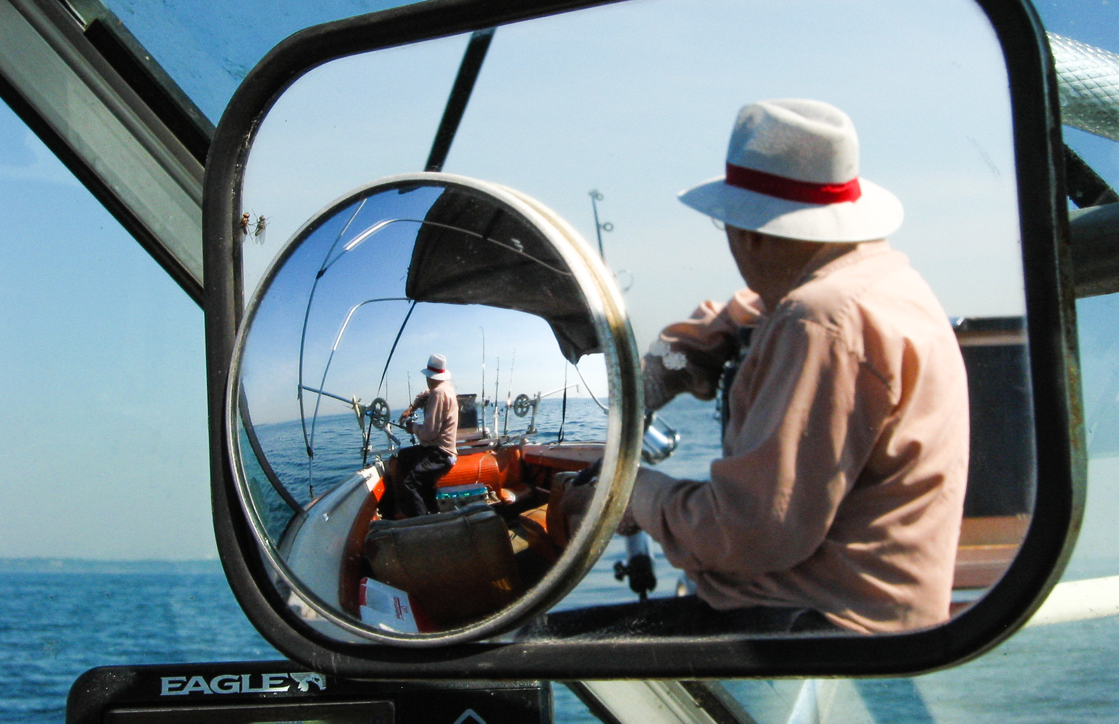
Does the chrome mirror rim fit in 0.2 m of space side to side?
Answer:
yes
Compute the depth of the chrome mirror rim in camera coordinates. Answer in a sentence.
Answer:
Seen from the camera, the chrome mirror rim lies at a depth of 0.246 m.
